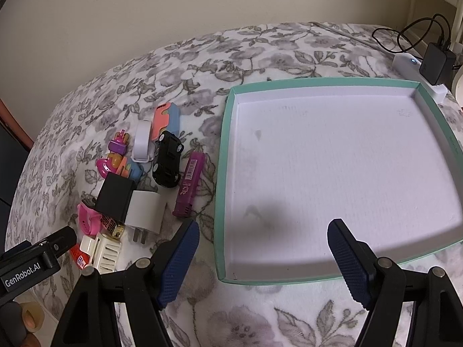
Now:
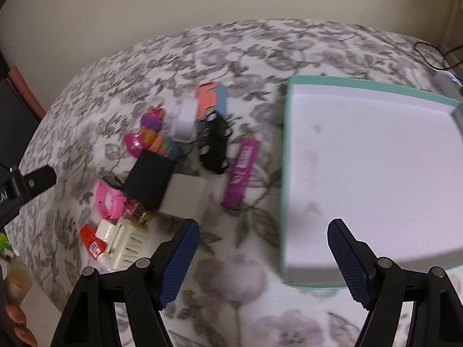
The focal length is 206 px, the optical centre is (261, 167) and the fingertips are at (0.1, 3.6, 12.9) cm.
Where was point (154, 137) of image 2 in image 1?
[120, 160]
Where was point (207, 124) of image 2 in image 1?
[158, 144]
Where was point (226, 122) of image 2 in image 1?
[179, 139]
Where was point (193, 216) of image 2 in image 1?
[151, 226]
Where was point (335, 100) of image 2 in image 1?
[278, 103]
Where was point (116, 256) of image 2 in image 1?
[96, 265]
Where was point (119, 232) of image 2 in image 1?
[98, 245]
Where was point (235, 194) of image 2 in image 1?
[184, 203]
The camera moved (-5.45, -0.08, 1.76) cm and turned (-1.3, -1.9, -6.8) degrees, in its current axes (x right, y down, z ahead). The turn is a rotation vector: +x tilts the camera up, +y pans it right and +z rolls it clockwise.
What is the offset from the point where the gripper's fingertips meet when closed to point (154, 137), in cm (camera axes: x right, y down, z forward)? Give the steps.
In image 1: (120, 160)
Lens distortion: too large to triangulate
Depth ≈ 22.6 cm
Right of the camera ≈ -13.1 cm
Down from the camera ≈ -3.7 cm
From the fingertips = (right, down, depth) - fingertips = (-13.1, -3.7, 22.6) - (0.1, 3.6, 12.9) = (-13.2, -7.3, 9.7) cm
Would closing now pinch that exact spot? no
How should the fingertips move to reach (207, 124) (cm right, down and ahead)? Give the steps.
In image 1: (158, 144)
Lens distortion: too large to triangulate
Depth ≈ 21.3 cm
Right of the camera ≈ -5.9 cm
Down from the camera ≈ -4.7 cm
From the fingertips = (right, down, depth) - fingertips = (-5.9, -4.7, 21.3) - (0.1, 3.6, 12.9) = (-6.0, -8.3, 8.4) cm
Would closing now pinch that exact spot? no
